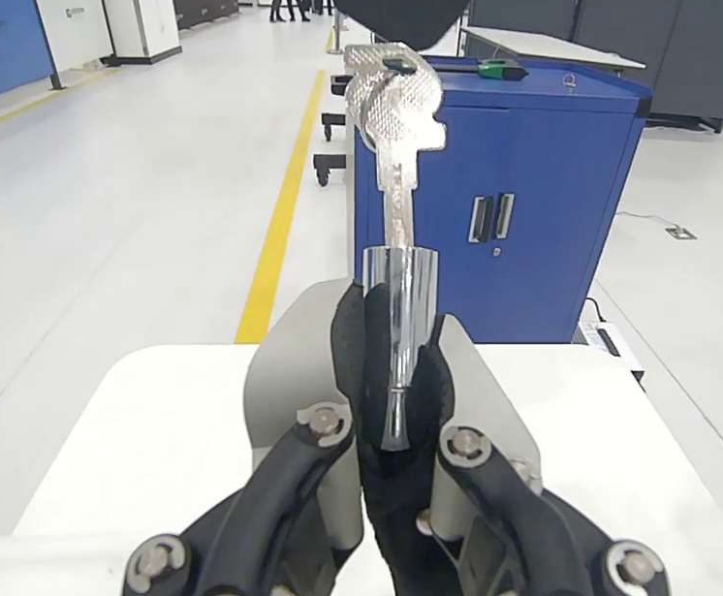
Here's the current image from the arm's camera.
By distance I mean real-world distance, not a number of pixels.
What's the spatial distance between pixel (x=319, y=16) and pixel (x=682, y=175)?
Looks like 589.6 centimetres.

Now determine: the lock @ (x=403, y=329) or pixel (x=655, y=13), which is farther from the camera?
It's pixel (x=655, y=13).

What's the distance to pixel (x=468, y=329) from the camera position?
Estimated at 122.6 centimetres.

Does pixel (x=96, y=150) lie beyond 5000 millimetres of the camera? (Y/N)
N

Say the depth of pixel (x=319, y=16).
About 699.8 centimetres.

